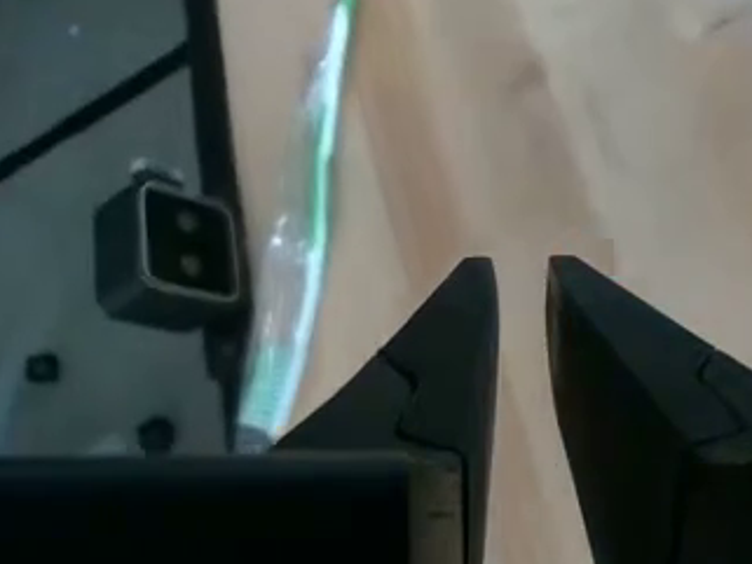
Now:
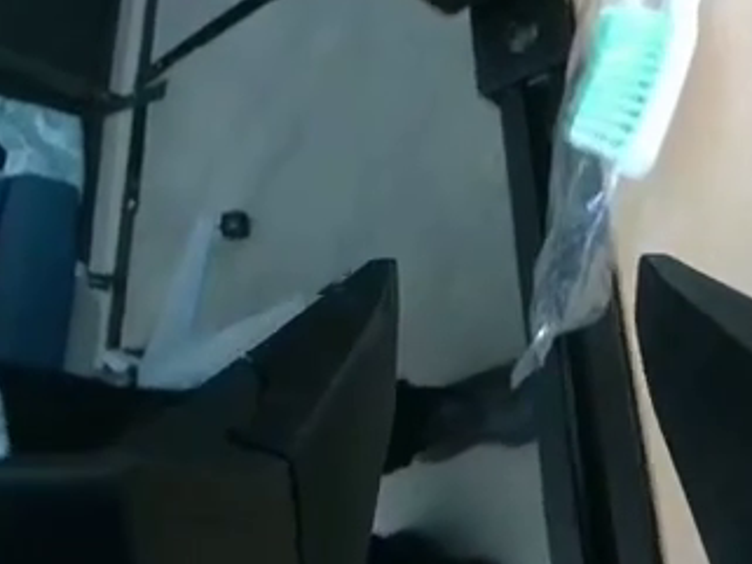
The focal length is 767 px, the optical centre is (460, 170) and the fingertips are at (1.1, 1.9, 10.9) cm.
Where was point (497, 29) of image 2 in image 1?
[216, 341]
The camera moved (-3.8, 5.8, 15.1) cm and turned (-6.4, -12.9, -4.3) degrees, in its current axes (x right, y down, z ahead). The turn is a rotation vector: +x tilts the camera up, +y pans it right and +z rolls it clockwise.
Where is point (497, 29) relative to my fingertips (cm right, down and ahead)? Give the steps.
In image 1: (216, 341)
Lens distortion: small
Without the rotation = (216, 341) rotated by (6.4, 12.9, 4.3) degrees = (391, 236)
Shift in y = 236 - 29 = 207 px
Pixels from centre = 236 - 170 = 66 px
Depth = (focal length · move down - pixels from centre · move ahead) / shift = (767 · 5.8 - 66 · 15.1) / 207 = (4448.6 - 996.6) / 207 = 3452 / 207 = 16.7 cm
Right of the camera = (x - centre x) · depth / focal length = (497 - 460) · 16.7 / 767 = 0.8 cm
Down from the camera = (y - centre y) · depth / focal length = (29 - 170) · 16.7 / 767 = -3.1 cm
Offset = (right, down, depth) - fingertips = (0.8, -3.1, 16.7) - (1.1, 1.9, 10.9) = (-0.3, -5.0, 5.8) cm
If I closed now, would that point be between the fingertips? no
